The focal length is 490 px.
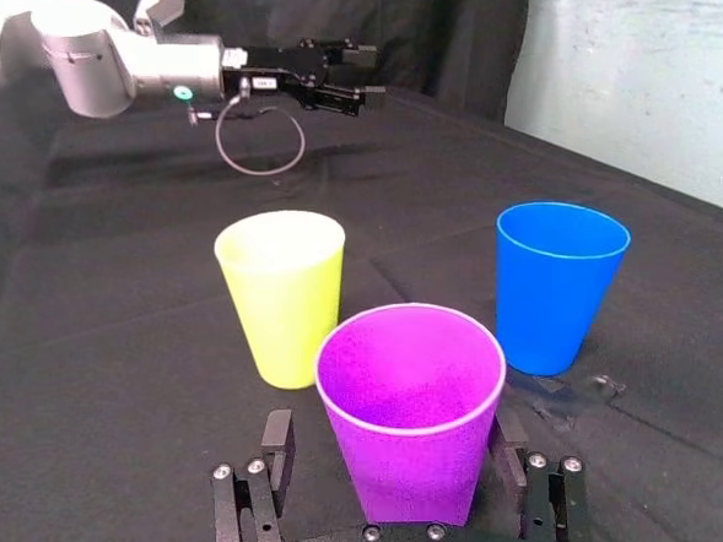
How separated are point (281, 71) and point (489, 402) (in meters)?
0.376

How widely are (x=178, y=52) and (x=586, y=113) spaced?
2.419ft

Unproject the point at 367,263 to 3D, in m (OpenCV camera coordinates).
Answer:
(0.005, -0.006, 0.376)

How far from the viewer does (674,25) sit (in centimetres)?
70.0

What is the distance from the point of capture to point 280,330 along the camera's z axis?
23.4cm

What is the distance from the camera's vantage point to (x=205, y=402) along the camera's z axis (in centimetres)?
25.7

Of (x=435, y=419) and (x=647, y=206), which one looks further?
(x=647, y=206)

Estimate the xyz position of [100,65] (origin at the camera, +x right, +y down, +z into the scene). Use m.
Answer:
(-0.225, -0.177, 0.412)

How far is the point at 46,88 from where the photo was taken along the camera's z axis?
2.695ft

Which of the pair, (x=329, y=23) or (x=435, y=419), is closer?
(x=435, y=419)

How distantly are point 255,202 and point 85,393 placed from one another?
0.840 feet

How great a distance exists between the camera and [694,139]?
70.8 cm

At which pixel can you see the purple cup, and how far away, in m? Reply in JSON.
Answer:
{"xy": [411, 413], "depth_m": 0.191}

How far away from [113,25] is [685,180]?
0.782m

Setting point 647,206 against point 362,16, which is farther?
point 362,16

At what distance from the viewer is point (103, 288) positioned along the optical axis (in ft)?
1.161

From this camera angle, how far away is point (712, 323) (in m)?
0.304

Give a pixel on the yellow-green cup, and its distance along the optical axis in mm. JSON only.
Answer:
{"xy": [284, 292], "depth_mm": 217}

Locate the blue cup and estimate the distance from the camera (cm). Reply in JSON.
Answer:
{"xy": [559, 285], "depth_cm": 22.6}

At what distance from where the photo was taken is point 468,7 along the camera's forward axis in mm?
889
